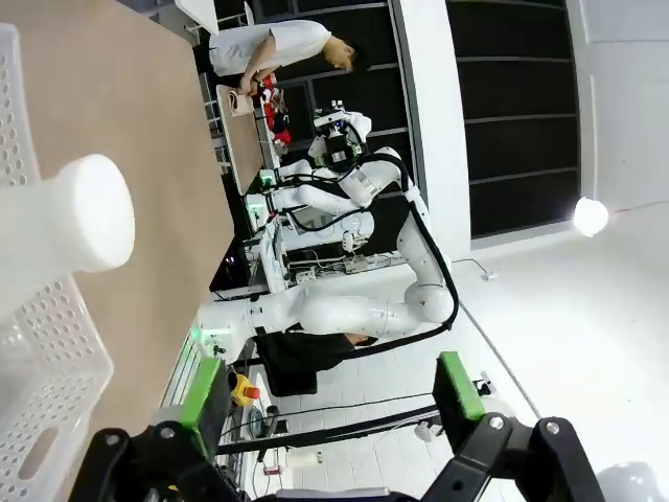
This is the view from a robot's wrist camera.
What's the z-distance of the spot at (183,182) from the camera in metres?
About 0.7m.
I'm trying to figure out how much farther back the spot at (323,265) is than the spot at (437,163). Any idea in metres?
About 0.8m.
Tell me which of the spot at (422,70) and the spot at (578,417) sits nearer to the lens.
The spot at (578,417).
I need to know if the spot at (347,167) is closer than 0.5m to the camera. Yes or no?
No.
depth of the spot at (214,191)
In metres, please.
About 1.0m.
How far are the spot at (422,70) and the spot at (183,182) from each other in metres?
About 4.1m.
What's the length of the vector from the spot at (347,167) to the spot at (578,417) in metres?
About 2.9m.
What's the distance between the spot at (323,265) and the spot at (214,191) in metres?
About 4.4m.
